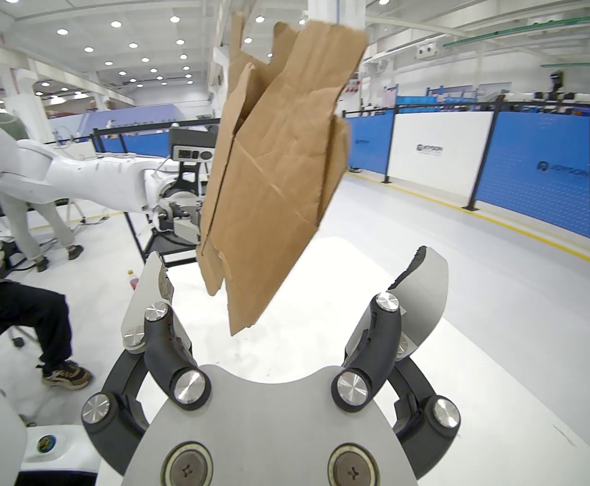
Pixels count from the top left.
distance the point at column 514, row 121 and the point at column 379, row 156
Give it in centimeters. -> 191.1 cm
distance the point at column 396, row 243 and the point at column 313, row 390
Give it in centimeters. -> 219.2 cm
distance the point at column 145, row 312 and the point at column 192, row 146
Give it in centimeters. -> 26.7 cm
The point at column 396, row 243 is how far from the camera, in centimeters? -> 199.9 cm
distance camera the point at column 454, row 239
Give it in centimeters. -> 194.3 cm
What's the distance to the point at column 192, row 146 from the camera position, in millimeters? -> 298 mm
